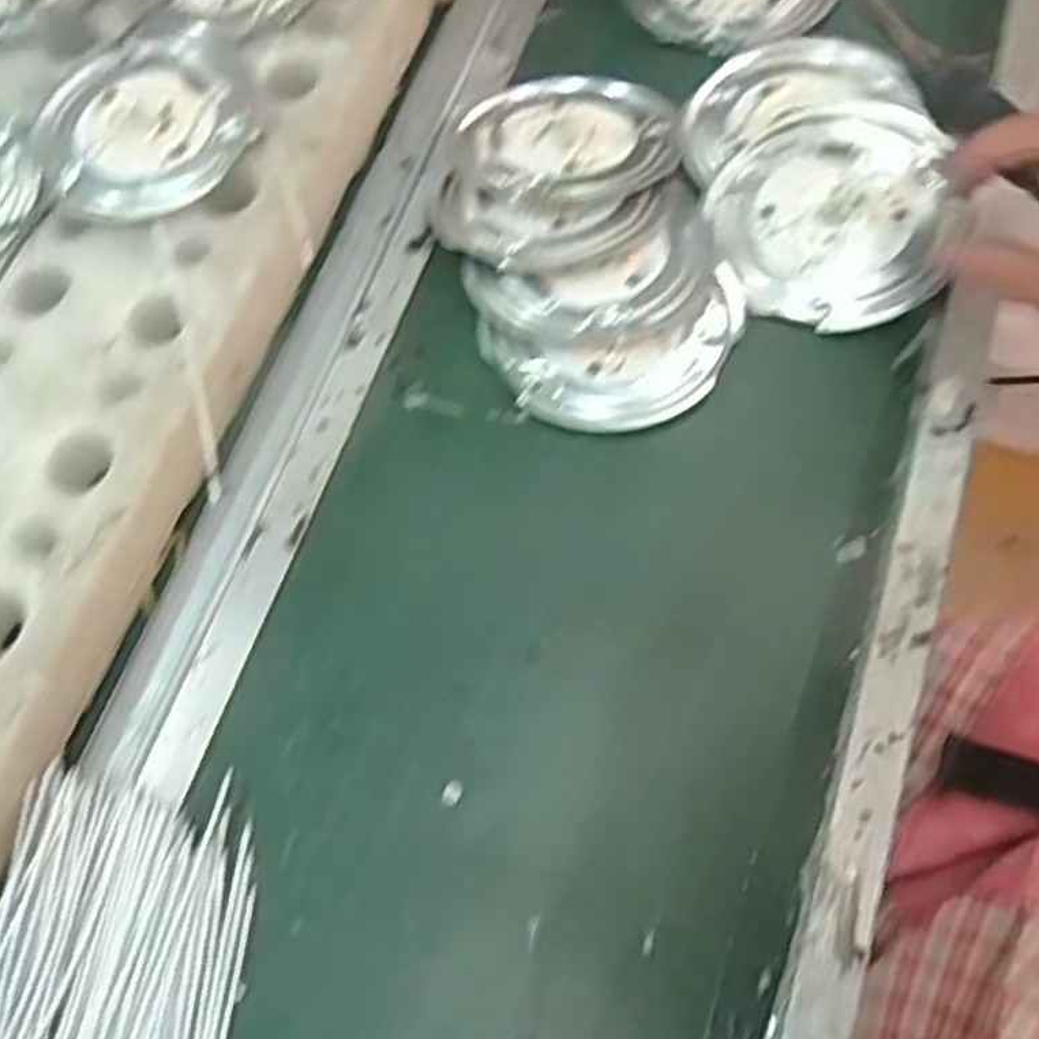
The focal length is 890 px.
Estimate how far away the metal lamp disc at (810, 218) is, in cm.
38.5
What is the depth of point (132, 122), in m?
0.401
